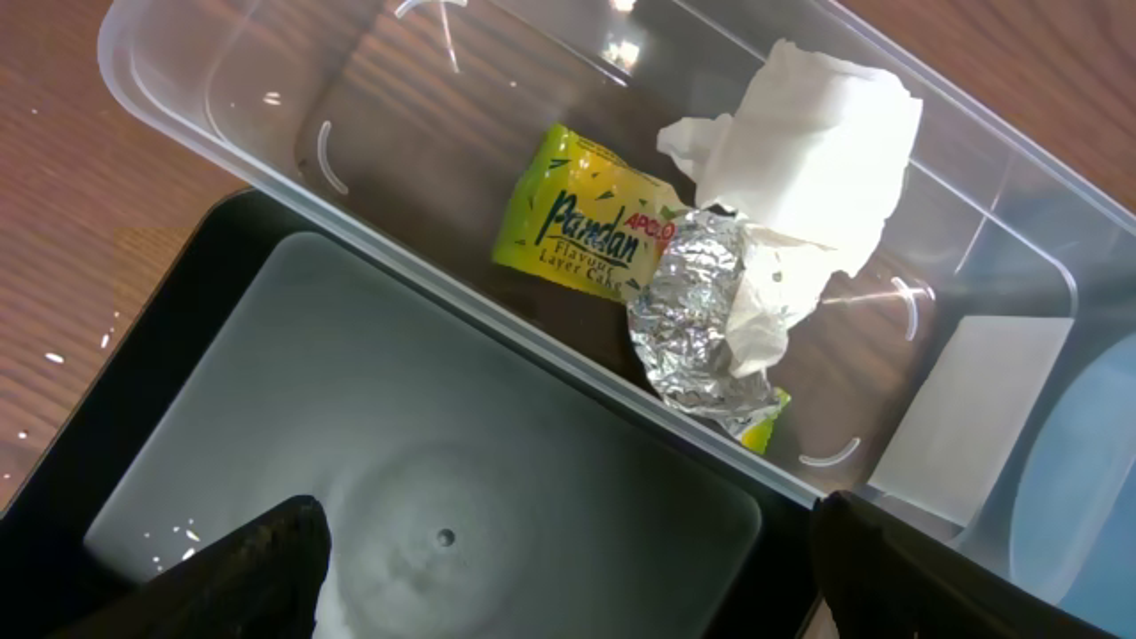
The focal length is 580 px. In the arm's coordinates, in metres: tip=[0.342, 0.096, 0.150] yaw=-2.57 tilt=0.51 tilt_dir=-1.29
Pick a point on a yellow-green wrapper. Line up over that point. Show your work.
Yellow-green wrapper: at (577, 212)
Where the gripper would land: (513, 410)
Offset right in the picture ~ 0.021 m
Offset up in the picture ~ 0.079 m
Picture right, in the arm's axes = (cos(yaw), sin(yaw)) = (cos(-2.57), sin(-2.57)) = (-0.841, -0.541)
Picture up, in the arm's axes = (-sin(yaw), cos(yaw)) = (0.541, -0.841)
Move = offset right * picture right + offset up * picture up = 0.021 * (-0.841, -0.541) + 0.079 * (0.541, -0.841) = (0.025, -0.078) m
Target = tip + move = (0.342, 0.096) + (0.025, -0.078) = (0.367, 0.018) m
Length of the move = sqrt(0.025**2 + (-0.078)**2) = 0.082 m
Lined up already (within 0.02 m)? 0.082 >= 0.02, so no
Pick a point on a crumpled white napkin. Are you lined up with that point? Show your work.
Crumpled white napkin: at (808, 123)
Where the gripper would land: (513, 410)
Offset right in the picture ~ 0.088 m
Offset up in the picture ~ 0.100 m
Picture right, in the arm's axes = (cos(yaw), sin(yaw)) = (cos(-2.57), sin(-2.57)) = (-0.841, -0.541)
Picture up, in the arm's axes = (-sin(yaw), cos(yaw)) = (0.541, -0.841)
Move = offset right * picture right + offset up * picture up = 0.088 * (-0.841, -0.541) + 0.100 * (0.541, -0.841) = (-0.020, -0.132) m
Target = tip + move = (0.342, 0.096) + (-0.020, -0.132) = (0.322, -0.036) m
Length of the move = sqrt((-0.020)**2 + (-0.132)**2) = 0.134 m
Lined up (within 0.02 m)? 0.134 >= 0.02, so no
